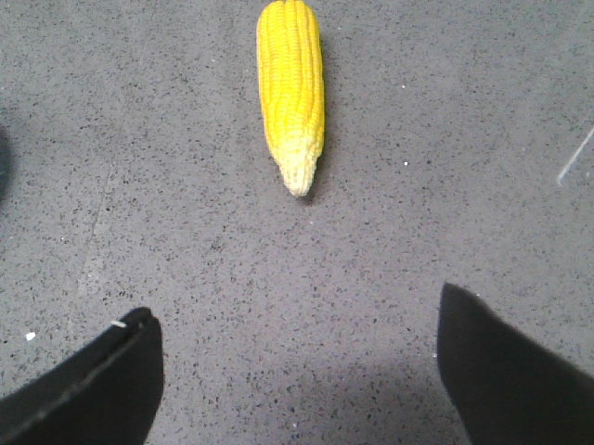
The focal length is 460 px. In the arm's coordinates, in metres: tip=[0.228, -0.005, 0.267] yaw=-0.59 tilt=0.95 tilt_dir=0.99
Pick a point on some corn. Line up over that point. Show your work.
Corn: pixel (290, 53)
Going straight down, the gripper lands at: (313, 434)
Offset right in the picture ≈ -0.008 m
Offset up in the picture ≈ 0.249 m
Picture right, in the arm's axes = (cos(yaw), sin(yaw)) = (cos(-0.59), sin(-0.59)) = (0.831, -0.556)
Picture up, in the arm's axes = (-sin(yaw), cos(yaw)) = (0.556, 0.831)
Move = offset right · picture right + offset up · picture up = -0.008 · (0.831, -0.556) + 0.249 · (0.556, 0.831) = (0.132, 0.211) m
Target = tip + move = (0.228, -0.005) + (0.132, 0.211) = (0.360, 0.206) m
Distance to move = √(0.132² + 0.211²) = 0.249 m
Lined up already (within 0.02 m)? 0.249 ≥ 0.02, so no
